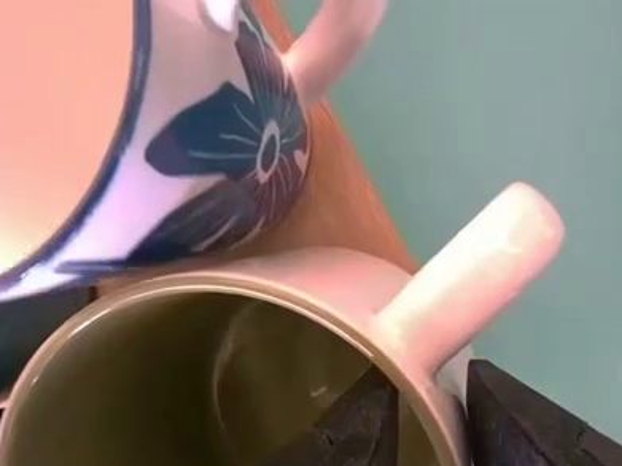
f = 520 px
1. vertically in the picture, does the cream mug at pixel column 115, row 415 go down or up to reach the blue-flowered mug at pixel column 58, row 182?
Up.
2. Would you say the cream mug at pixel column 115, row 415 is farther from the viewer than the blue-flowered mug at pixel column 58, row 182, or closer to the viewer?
Farther.
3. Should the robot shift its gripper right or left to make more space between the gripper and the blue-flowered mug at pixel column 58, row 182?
Right.
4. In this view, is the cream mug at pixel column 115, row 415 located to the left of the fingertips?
Yes.
